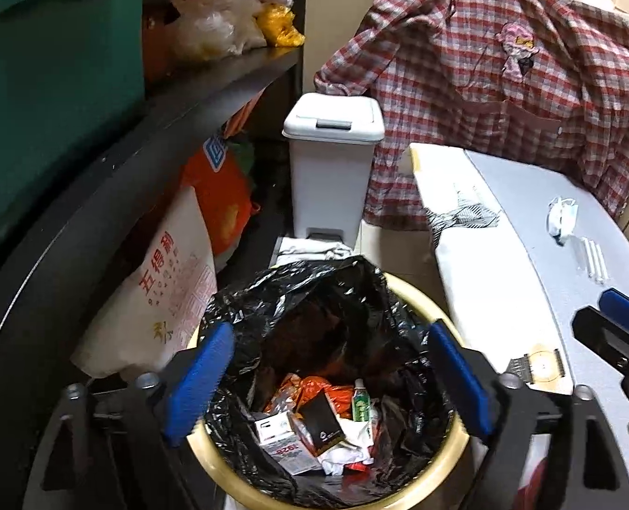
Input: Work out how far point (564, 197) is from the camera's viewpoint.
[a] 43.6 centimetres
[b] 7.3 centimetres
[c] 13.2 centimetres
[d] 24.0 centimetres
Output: a
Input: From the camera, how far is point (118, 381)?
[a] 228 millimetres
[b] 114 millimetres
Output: a
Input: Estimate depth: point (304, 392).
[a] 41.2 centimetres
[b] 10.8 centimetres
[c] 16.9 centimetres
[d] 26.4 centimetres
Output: a
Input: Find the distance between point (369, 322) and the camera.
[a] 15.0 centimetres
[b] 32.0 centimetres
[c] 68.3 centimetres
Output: b
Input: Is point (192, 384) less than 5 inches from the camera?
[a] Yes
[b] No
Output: a
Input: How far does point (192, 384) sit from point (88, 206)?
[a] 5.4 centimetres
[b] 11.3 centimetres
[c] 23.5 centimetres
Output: b
